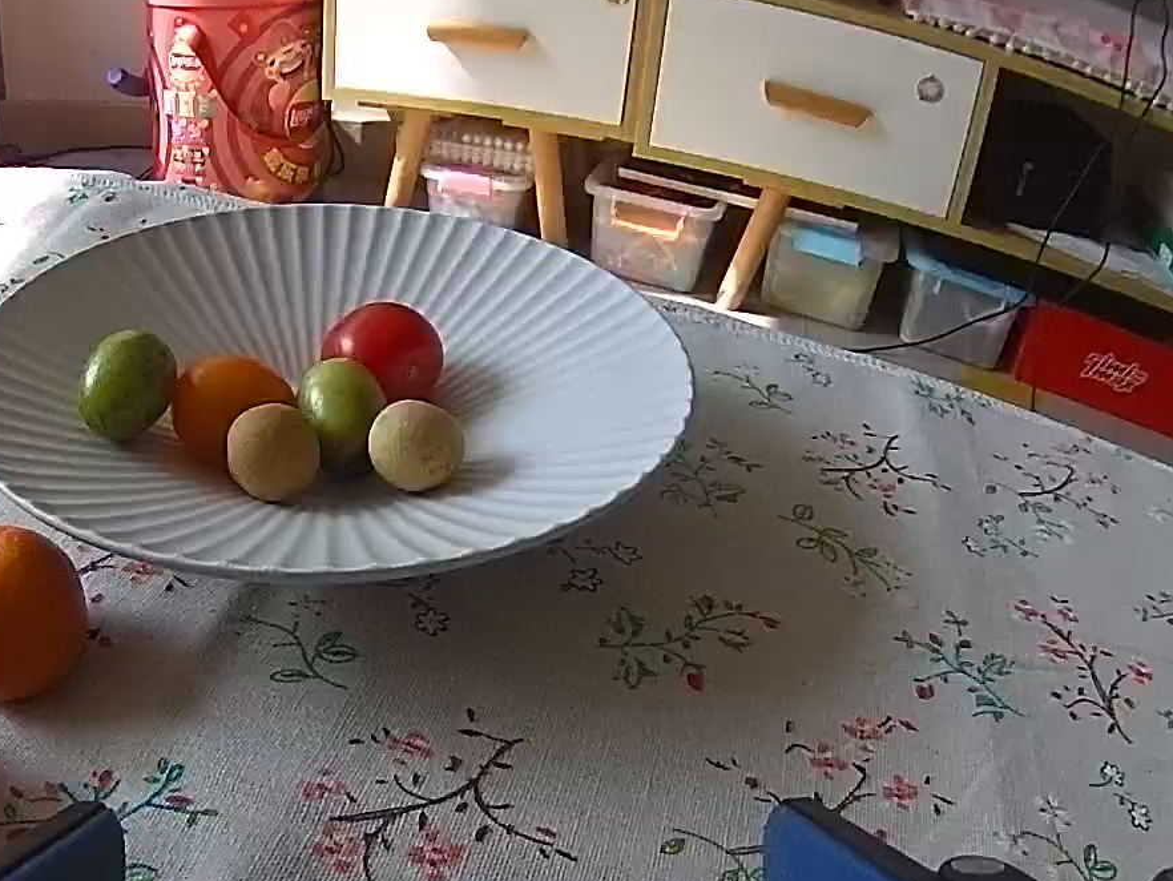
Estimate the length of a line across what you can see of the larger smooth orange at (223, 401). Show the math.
True span ≈ 3.3 cm
Edge pixels: (182, 444), (261, 363)
Span in pixels = √((261 - 182)² + (444 - 363)²) = 113 px
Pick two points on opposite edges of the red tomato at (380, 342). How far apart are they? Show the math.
True span ≈ 3.5 cm
Edge pixels: (343, 317), (436, 380)
Span in pixels = √((436 - 343)² + (380 - 317)²) = 112 px
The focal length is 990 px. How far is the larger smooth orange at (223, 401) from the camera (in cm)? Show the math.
Distance = focal length × true span / span in pixels = 990 × 3.3 / 113 = 28.9 cm
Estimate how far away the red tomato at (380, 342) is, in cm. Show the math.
Distance = focal length × true span / span in pixels = 990 × 3.5 / 112 = 30.9 cm
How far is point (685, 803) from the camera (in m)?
0.213
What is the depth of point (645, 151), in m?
1.064
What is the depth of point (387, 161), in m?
1.399
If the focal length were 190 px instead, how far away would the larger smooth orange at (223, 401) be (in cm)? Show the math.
Distance = focal length × true span / span in pixels = 190 × 3.3 / 113 = 5.5 cm
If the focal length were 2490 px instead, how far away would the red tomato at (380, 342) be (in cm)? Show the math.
Distance = focal length × true span / span in pixels = 2490 × 3.5 / 112 = 77.8 cm
